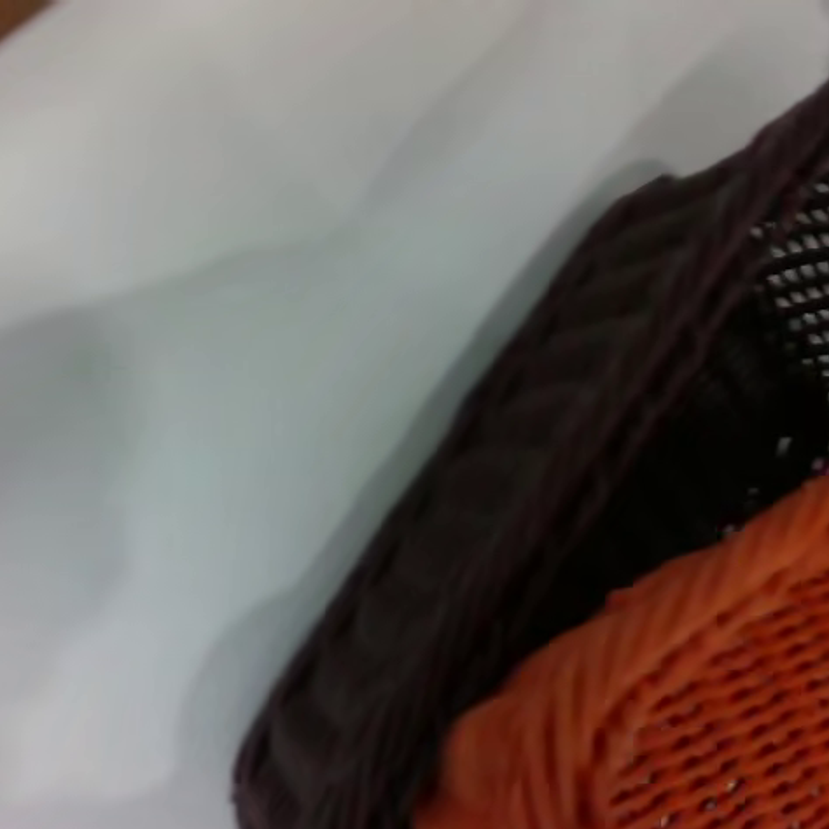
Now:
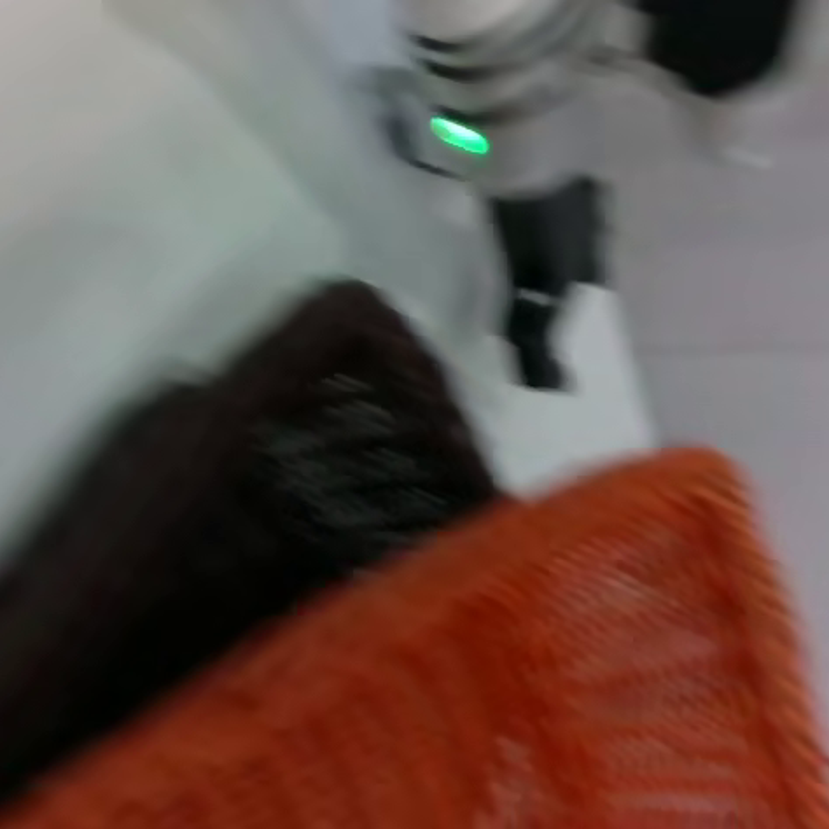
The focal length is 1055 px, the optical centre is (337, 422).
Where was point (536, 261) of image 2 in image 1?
out of view
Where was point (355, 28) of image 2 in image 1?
out of view
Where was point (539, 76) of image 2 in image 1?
out of view
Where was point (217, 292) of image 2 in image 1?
[703, 84]
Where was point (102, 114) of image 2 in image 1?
out of view
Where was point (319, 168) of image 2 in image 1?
out of view
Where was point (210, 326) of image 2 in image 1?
[693, 120]
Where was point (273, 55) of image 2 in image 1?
out of view
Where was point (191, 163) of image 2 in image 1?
out of view
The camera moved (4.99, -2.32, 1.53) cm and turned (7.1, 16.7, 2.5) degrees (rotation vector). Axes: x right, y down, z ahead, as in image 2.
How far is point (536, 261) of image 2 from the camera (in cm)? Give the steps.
Match in image 1: out of view, so can't triangulate
Depth by eye: about 39.0 cm
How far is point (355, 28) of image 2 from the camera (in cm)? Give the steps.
Match in image 1: out of view, so can't triangulate
Depth by eye: about 41.7 cm
